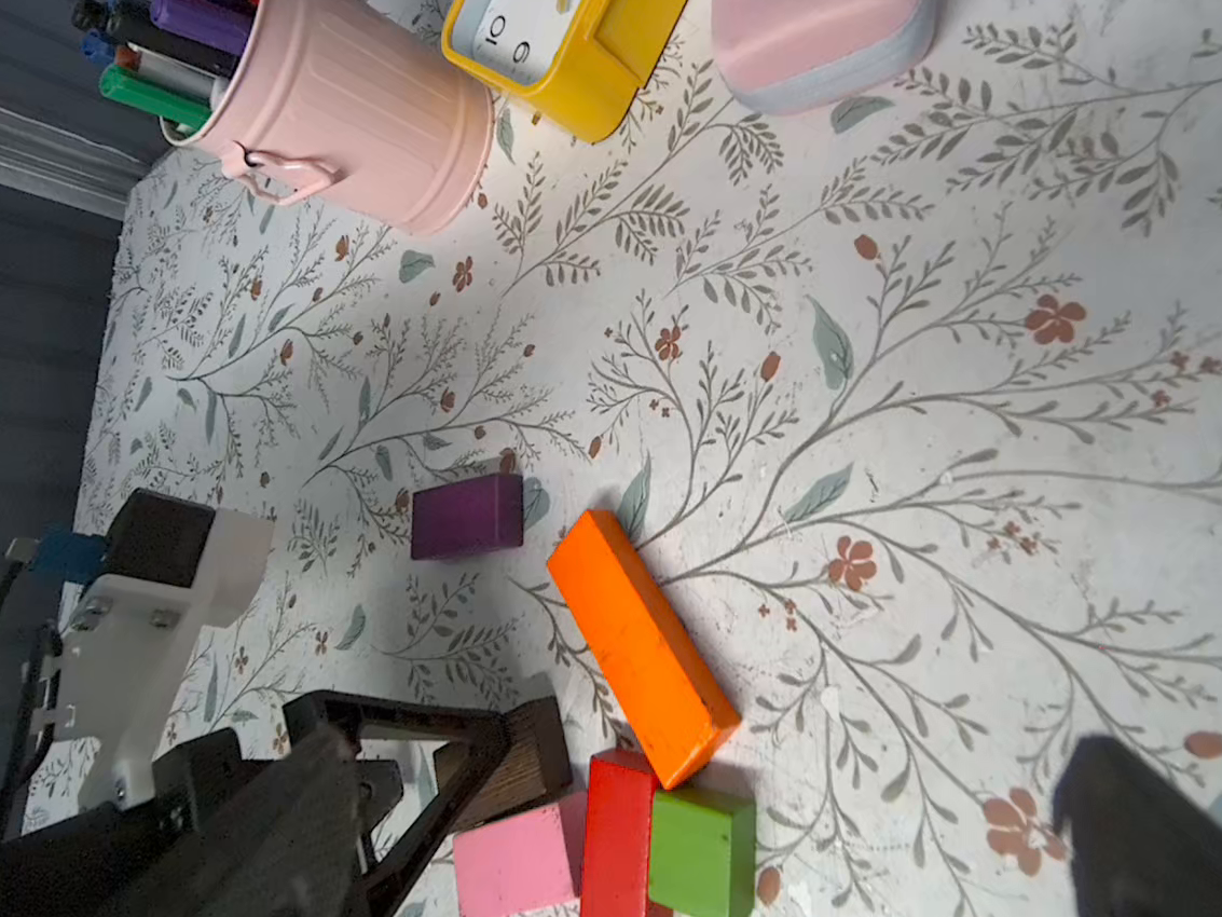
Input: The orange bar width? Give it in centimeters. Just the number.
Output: 3.2
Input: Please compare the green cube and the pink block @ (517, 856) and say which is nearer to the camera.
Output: green cube
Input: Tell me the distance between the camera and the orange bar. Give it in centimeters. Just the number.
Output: 23.4
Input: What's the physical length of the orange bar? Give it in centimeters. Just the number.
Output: 8.9
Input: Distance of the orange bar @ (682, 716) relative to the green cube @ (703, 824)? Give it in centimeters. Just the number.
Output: 2.9
